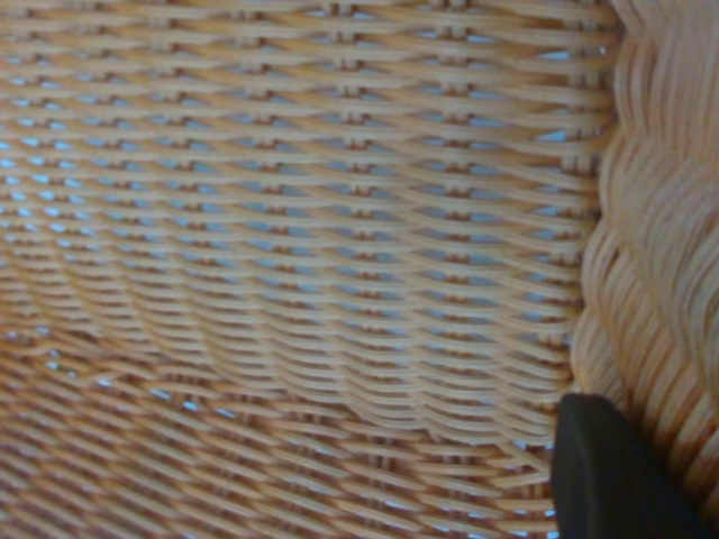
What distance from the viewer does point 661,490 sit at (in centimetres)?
9.1

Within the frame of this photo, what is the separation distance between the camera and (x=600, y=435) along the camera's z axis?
0.106m

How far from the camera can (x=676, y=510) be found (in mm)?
86

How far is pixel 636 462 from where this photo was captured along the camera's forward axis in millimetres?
99

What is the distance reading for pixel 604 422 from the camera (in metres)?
0.111

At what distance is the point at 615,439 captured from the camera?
105 mm

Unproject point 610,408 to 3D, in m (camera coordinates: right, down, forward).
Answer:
(0.043, 0.022, 0.116)

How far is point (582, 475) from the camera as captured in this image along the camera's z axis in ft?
0.327

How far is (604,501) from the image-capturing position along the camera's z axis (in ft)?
0.290

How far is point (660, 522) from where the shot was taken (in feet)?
0.273
